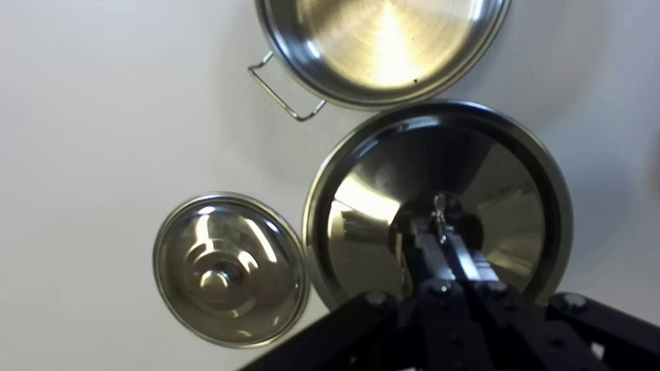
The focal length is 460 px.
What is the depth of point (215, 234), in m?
0.253
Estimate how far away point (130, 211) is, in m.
0.263
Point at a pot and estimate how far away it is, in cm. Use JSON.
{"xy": [385, 47], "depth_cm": 21.0}
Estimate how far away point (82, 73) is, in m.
0.244
